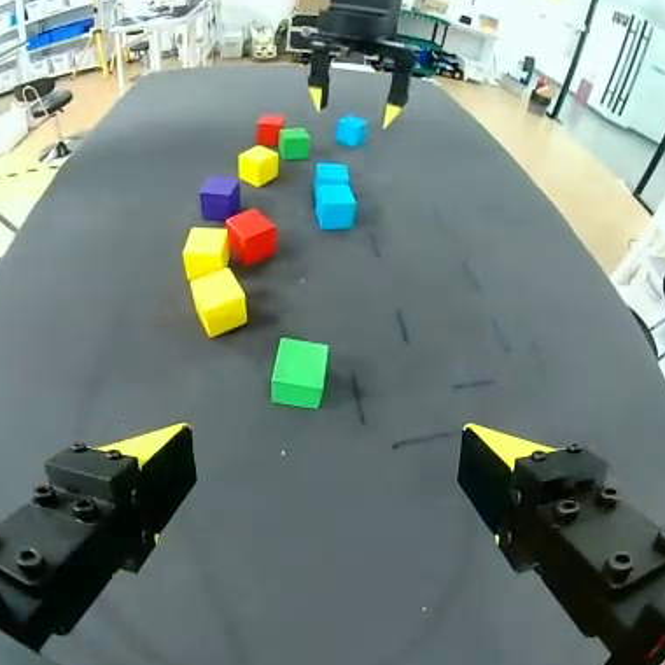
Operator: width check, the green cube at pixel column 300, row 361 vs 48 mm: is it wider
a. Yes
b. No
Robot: b
